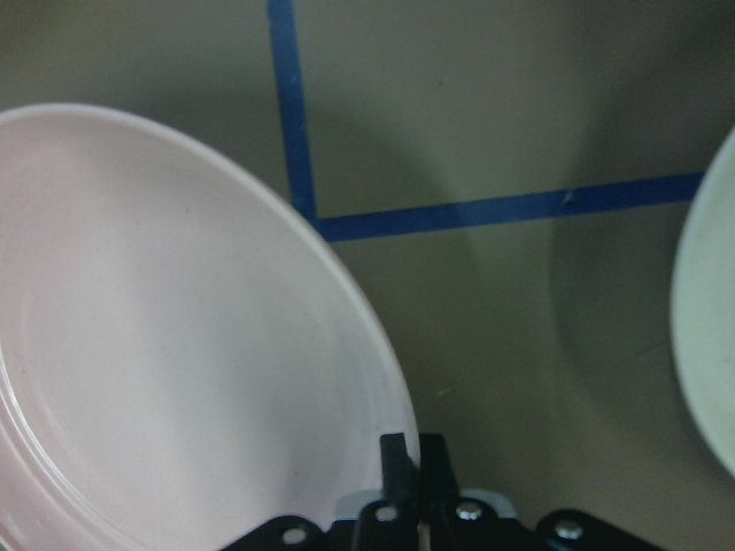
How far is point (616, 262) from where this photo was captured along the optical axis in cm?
21.2

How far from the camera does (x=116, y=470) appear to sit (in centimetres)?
21.5

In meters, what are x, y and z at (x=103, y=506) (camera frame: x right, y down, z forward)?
(-0.109, 0.094, 0.217)

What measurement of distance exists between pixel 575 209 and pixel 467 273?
0.049 metres

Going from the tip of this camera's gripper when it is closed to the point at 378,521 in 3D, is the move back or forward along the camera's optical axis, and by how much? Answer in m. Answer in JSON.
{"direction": "back", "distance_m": 0.050}

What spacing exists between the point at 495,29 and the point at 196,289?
148 mm

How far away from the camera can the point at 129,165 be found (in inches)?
6.40

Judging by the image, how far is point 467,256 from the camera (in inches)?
8.66

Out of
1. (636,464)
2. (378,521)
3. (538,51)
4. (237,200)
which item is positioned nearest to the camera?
(378,521)

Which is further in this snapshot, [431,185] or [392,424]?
[431,185]

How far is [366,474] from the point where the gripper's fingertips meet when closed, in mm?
27

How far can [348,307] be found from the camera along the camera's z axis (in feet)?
0.546

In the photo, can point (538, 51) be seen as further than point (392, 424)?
Yes

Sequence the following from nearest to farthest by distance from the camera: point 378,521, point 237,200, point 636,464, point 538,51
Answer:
point 378,521
point 237,200
point 538,51
point 636,464

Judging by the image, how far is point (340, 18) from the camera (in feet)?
0.690

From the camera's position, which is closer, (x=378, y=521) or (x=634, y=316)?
(x=378, y=521)

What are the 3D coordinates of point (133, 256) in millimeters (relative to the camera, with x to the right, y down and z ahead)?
(-82, -7, 184)

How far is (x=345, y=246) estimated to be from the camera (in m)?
0.226

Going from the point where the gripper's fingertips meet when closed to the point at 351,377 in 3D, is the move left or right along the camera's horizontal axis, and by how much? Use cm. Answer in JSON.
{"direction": "left", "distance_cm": 1.9}

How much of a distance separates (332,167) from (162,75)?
81 mm

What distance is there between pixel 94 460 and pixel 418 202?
6.63 inches

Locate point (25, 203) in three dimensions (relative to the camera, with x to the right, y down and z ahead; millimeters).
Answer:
(-114, -24, 175)

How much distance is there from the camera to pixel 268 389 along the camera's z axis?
19.1 centimetres

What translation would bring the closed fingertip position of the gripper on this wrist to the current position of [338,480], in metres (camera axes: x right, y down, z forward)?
(-0.024, 0.014, 0.027)

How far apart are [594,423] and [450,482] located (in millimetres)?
124

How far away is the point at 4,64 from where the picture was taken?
0.231 metres

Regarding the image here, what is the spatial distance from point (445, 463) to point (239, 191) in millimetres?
98
